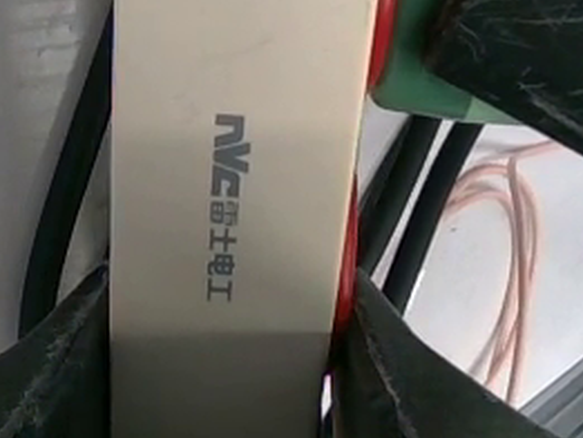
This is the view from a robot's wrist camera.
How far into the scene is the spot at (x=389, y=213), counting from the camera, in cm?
26.2

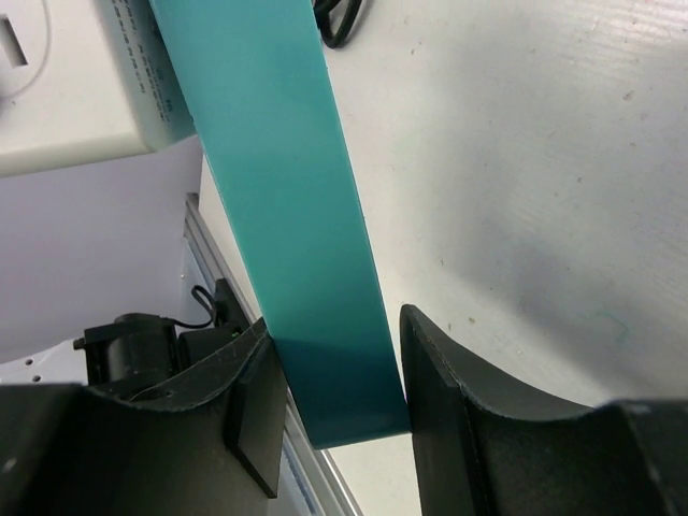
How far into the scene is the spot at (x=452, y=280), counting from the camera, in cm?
21.3

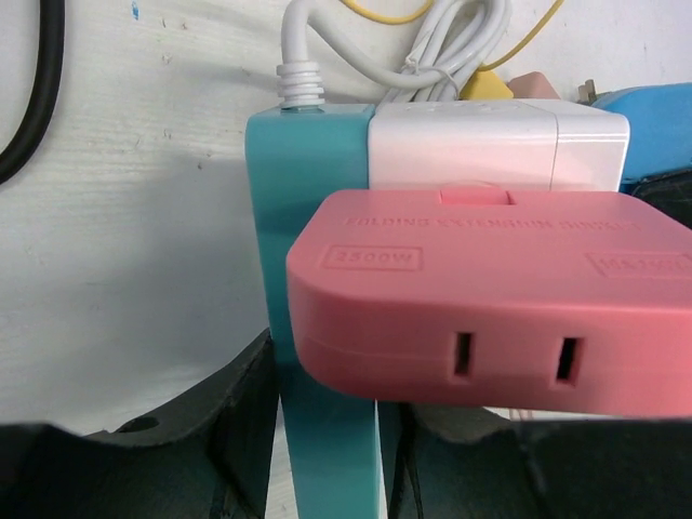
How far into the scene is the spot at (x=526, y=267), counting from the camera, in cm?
6.5

